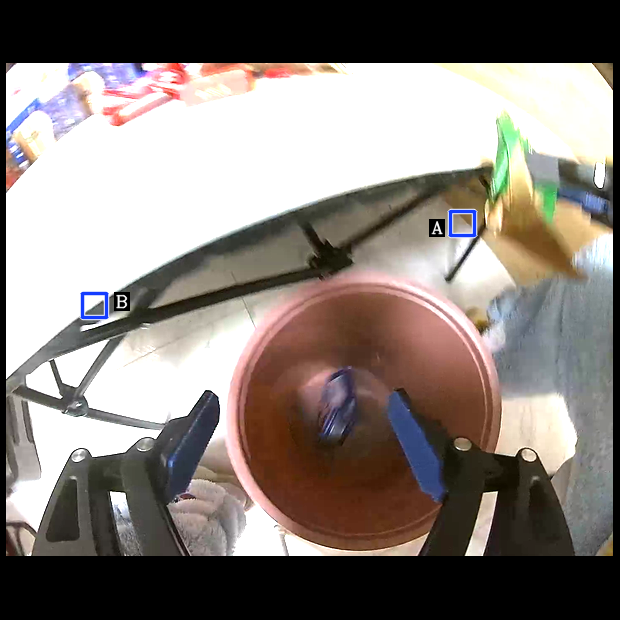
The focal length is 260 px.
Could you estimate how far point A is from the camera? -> 76.7 cm.
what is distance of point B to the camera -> 6.2 cm.
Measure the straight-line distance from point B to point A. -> 98.2 cm.
